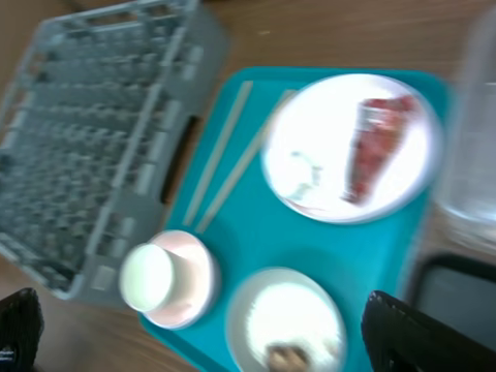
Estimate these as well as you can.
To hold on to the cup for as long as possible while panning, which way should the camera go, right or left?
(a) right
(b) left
b
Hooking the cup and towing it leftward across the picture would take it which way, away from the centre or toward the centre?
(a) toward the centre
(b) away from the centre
b
